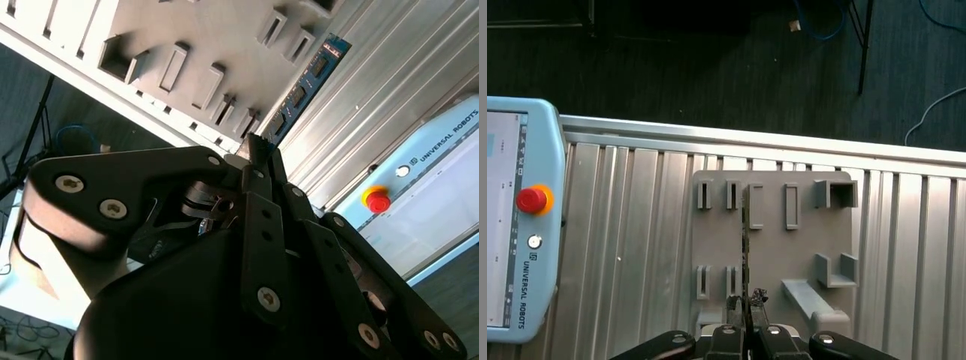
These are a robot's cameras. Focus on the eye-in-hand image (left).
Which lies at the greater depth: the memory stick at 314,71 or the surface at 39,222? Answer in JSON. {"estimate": "memory stick at 314,71"}
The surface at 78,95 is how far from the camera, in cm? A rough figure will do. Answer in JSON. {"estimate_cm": 117}
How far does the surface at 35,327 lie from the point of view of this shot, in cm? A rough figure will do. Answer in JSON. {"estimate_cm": 206}
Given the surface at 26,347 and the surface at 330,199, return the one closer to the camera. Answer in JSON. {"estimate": "surface at 330,199"}
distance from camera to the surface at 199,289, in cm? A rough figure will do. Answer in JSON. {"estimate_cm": 7}
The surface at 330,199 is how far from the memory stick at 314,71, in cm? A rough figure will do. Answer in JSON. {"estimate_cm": 34}
